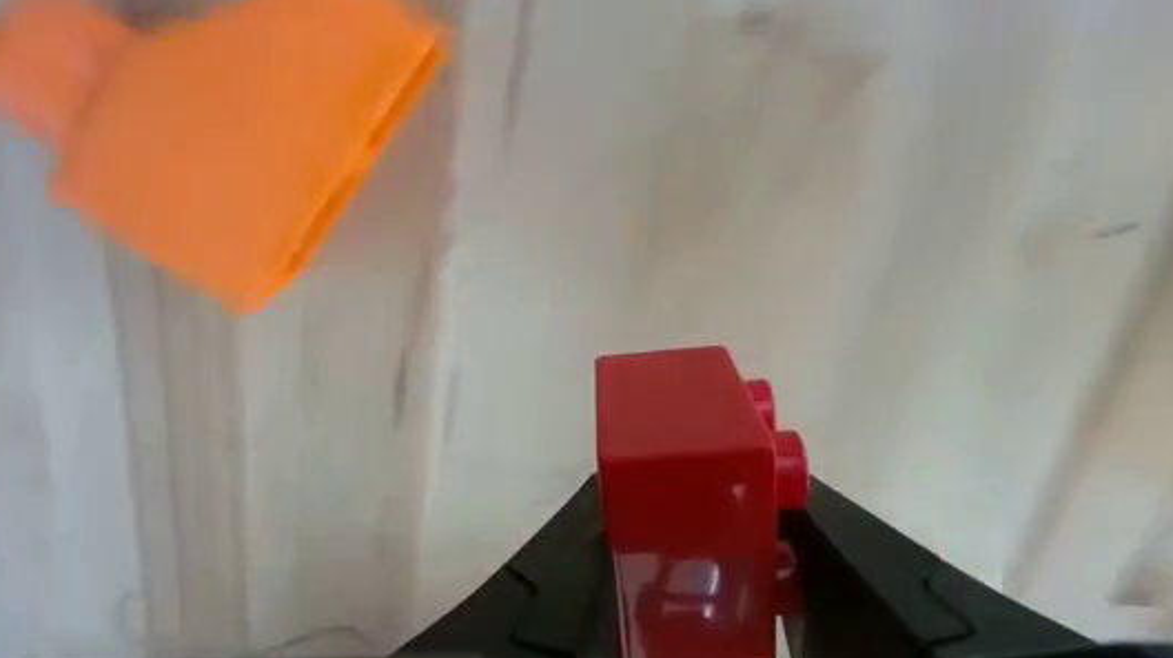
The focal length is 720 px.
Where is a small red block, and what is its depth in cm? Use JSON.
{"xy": [688, 517], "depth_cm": 8.0}
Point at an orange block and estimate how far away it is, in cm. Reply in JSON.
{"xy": [227, 129], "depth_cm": 12.1}
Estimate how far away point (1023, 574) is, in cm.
22.7
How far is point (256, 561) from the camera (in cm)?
19.1
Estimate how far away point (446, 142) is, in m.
0.16
